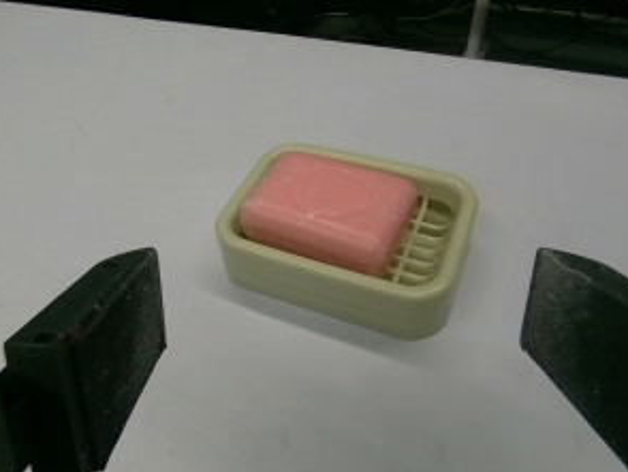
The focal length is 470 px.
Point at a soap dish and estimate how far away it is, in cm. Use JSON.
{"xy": [398, 304], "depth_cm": 20.5}
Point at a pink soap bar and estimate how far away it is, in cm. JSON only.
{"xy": [330, 208], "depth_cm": 22.1}
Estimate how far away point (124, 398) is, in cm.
8.1
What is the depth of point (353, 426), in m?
0.200
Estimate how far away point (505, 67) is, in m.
0.358
